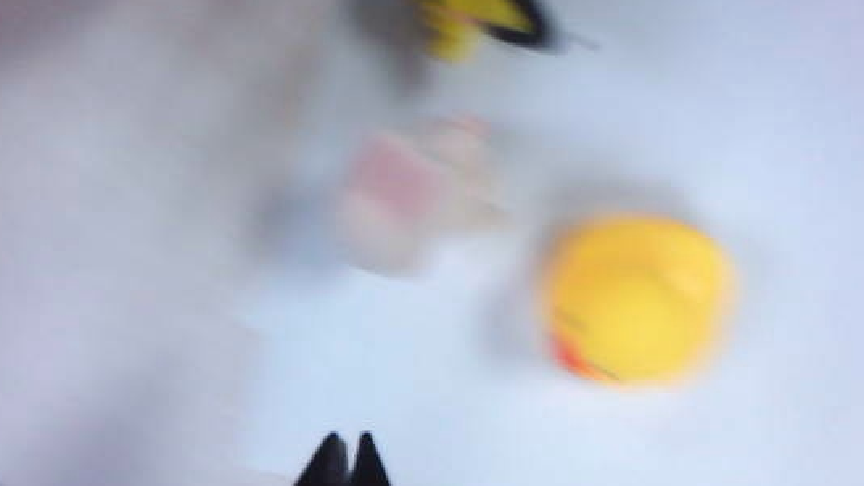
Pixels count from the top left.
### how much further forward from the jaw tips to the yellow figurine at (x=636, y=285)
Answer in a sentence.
In the gripper's forward direction, the gap from the tips to the yellow figurine at (x=636, y=285) measures 7.2 cm.

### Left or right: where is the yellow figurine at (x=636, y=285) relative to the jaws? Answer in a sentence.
Measured against the claw, the yellow figurine at (x=636, y=285) lies right.

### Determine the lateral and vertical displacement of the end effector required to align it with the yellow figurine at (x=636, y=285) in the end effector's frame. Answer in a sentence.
Aligning the claw with the yellow figurine at (x=636, y=285) in the tool frame takes 5.8 cm right and 3.6 cm down.

